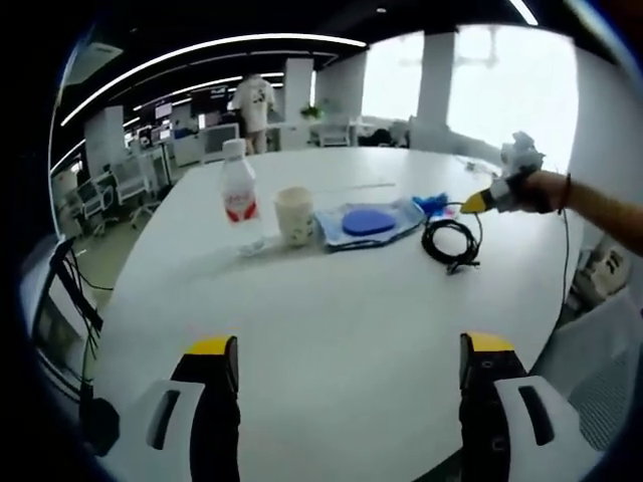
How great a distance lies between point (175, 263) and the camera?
287mm

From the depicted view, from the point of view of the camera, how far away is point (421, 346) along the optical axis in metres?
0.209

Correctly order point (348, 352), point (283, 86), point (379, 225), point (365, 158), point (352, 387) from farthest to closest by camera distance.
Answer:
point (283, 86)
point (365, 158)
point (379, 225)
point (348, 352)
point (352, 387)

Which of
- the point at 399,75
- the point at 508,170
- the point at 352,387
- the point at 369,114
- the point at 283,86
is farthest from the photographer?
the point at 283,86

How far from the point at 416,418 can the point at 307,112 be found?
3.872 metres

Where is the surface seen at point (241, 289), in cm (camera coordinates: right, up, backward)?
(-13.7, -5.7, -26.2)

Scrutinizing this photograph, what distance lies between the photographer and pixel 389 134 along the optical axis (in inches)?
96.15

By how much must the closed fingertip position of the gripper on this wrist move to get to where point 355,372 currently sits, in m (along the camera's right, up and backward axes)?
(0.015, -0.072, -0.062)

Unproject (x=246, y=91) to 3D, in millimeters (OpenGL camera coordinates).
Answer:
(-1102, 1784, -1772)

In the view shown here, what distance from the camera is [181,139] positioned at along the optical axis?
10.428 feet

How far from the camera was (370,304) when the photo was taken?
25.8 centimetres

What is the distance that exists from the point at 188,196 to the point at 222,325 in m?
0.529

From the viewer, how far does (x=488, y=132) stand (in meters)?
1.787

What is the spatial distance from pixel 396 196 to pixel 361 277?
33.0 centimetres

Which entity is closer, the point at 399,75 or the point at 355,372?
the point at 355,372

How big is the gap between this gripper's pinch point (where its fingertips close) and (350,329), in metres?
0.112

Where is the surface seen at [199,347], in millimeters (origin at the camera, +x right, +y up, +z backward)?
(-71, -50, -80)

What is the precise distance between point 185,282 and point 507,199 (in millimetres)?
518

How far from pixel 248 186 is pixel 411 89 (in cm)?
356.5

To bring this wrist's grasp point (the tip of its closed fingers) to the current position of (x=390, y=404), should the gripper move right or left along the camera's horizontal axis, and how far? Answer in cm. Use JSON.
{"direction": "right", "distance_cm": 4.7}

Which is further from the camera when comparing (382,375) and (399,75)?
(399,75)

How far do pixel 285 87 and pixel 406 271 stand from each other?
18.837ft

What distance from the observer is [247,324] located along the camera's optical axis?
220 mm

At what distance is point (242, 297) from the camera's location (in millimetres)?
251

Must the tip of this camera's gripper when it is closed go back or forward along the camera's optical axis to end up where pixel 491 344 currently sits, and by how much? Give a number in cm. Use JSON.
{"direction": "back", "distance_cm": 4.1}

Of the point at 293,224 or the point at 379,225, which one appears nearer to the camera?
the point at 293,224

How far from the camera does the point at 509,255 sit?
0.359 metres
